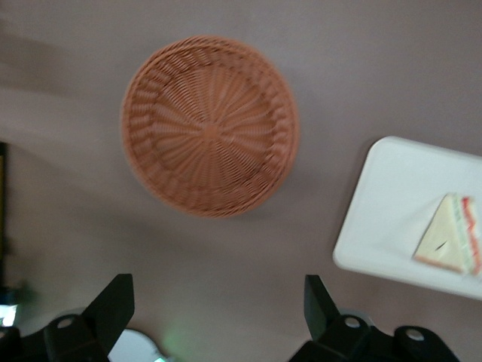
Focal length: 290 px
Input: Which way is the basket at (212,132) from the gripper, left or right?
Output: left
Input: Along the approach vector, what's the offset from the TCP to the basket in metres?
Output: 0.372 meters
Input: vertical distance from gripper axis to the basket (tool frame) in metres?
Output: 0.085 meters up
